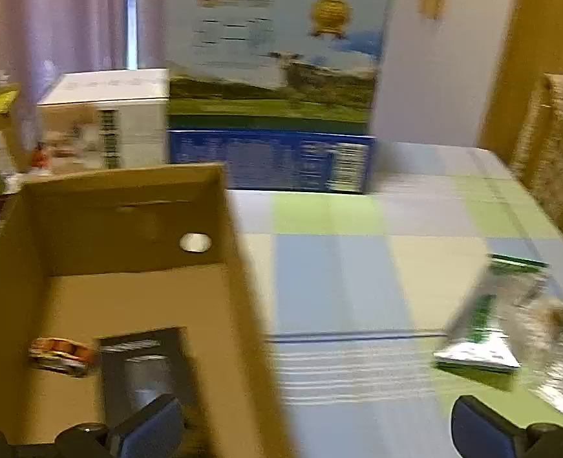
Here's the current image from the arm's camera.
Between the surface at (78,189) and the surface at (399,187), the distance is 47.0 cm.
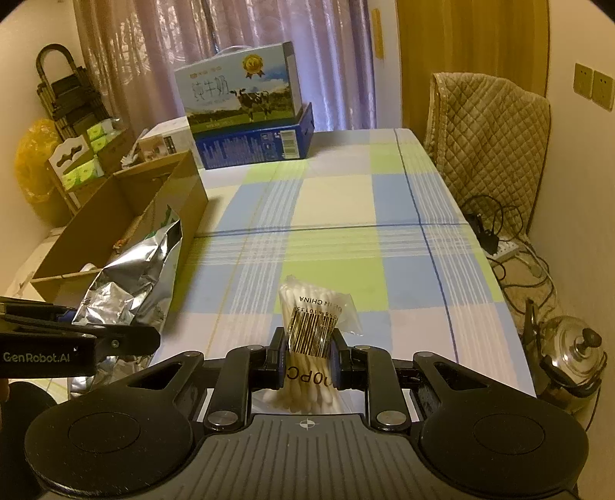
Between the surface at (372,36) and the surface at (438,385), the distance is 162.5 cm.
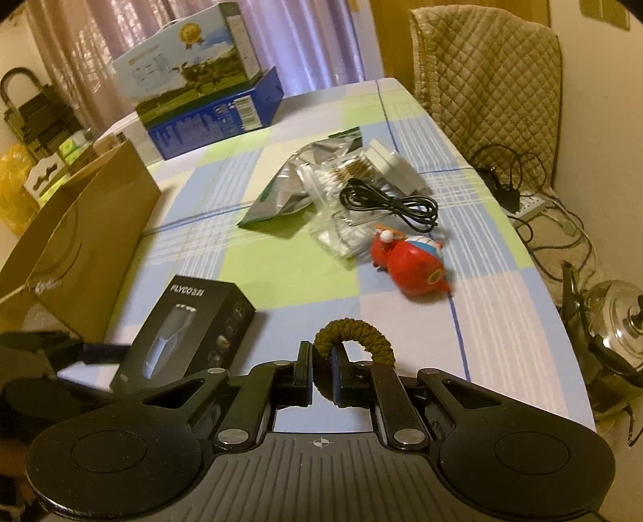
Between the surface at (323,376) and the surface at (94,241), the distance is 36.1 cm.
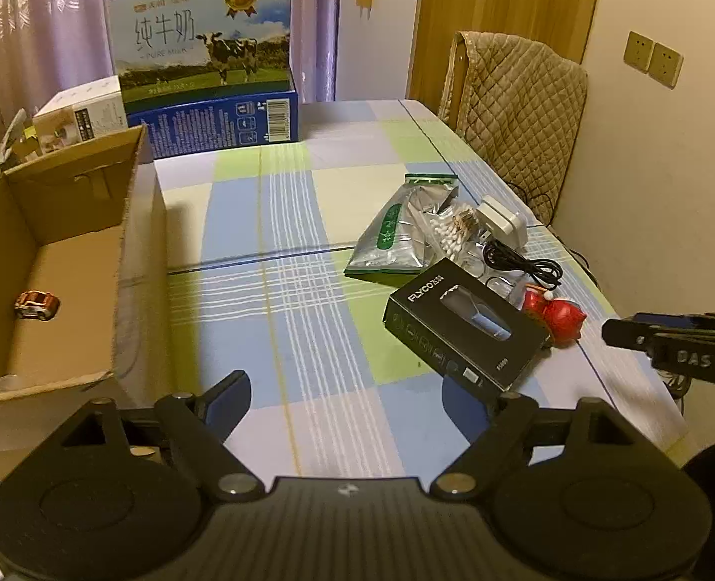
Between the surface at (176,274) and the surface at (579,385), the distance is 43.6 cm.
